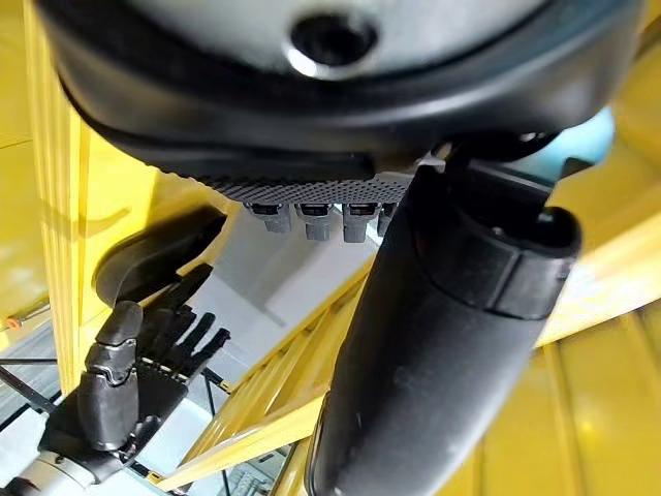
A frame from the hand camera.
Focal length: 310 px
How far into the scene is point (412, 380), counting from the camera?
6.9 cm
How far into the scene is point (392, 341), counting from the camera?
6.8 cm
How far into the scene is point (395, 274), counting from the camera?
6.6 cm
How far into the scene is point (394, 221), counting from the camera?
7.0 cm
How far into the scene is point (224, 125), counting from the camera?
5.2 cm
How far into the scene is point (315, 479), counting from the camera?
10.0 cm
